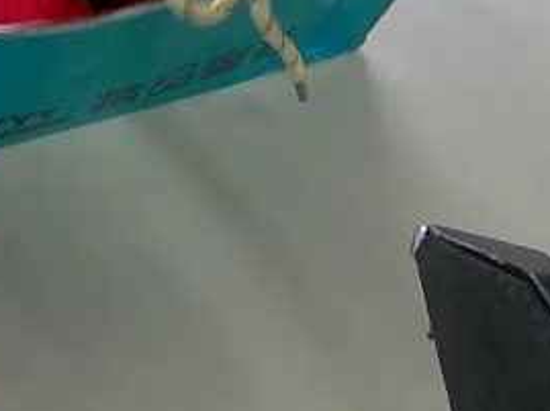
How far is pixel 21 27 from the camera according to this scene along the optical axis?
0.621ft

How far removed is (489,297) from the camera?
9.2cm

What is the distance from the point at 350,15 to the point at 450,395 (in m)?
0.201

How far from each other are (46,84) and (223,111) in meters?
0.077

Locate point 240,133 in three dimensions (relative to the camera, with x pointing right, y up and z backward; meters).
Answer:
(-0.013, 0.024, -0.276)

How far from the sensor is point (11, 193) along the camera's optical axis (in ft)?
0.791

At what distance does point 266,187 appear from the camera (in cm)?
26.7

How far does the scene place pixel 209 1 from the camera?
20.1cm

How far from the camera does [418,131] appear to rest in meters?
0.297

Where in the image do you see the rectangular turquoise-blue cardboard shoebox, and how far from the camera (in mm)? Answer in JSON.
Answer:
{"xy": [95, 88], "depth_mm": 236}

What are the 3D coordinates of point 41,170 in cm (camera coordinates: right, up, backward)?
(-7.4, 1.1, -24.9)

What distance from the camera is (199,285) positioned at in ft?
0.785

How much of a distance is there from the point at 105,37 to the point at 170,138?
6.4 centimetres

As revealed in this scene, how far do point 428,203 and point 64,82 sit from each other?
5.03 inches

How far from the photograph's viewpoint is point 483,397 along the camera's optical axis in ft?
0.301
